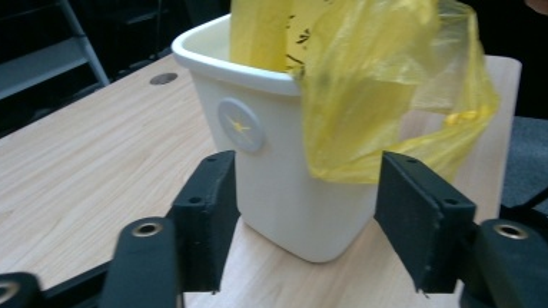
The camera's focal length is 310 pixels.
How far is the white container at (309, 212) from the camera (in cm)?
20.5
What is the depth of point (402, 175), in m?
0.090
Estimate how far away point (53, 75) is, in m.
1.771
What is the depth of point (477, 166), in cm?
29.8
